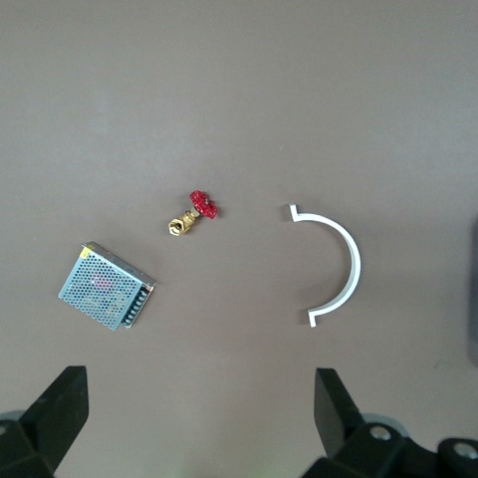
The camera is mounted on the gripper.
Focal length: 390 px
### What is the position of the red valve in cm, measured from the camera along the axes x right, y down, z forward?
(-4.7, -4.6, 59.8)

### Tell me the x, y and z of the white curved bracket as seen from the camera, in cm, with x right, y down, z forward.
(20.2, 3.7, 59.5)

